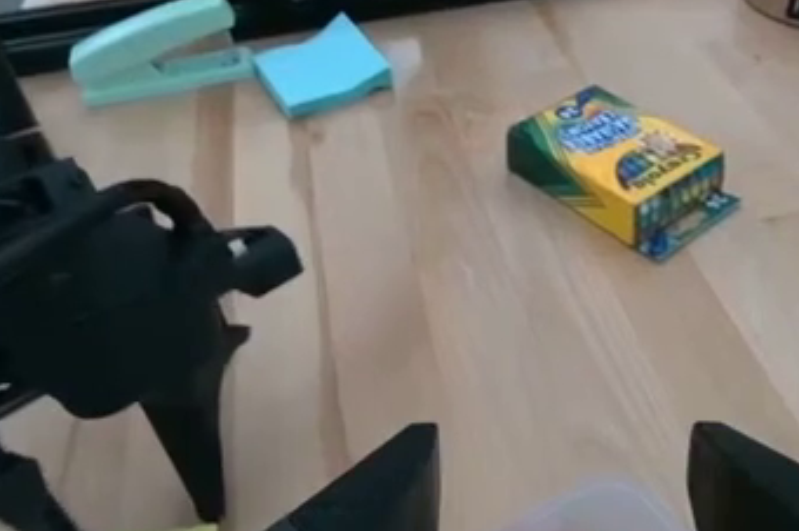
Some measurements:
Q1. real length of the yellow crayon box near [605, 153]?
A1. I'd put the yellow crayon box near [605, 153] at 0.117 m.

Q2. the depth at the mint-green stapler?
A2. The mint-green stapler sits about 0.518 m away.

